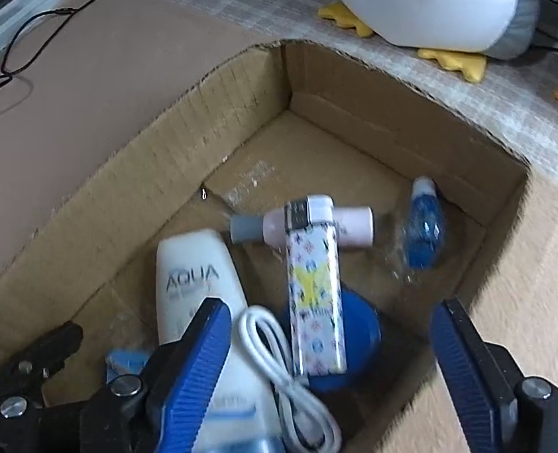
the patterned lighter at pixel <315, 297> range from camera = 0.18 metres
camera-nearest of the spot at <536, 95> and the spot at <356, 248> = the spot at <356, 248>
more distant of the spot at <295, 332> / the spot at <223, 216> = the spot at <223, 216>
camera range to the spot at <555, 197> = 0.22 metres
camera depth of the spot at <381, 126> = 0.23 metres
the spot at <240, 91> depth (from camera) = 0.23 metres
